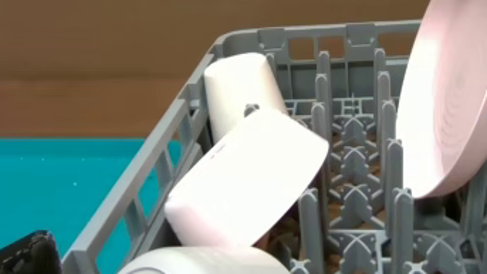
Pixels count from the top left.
Only counting the approach direction, the small white cup at pixel (240, 81) is forward of the fingertip plane by 27.8 cm.
The pink plate at pixel (470, 48) is located 29.3 cm from the end effector's fingertips.
The side-to-side move that centers the gripper on the small white cup at pixel (240, 81) is 3.3 cm to the left.
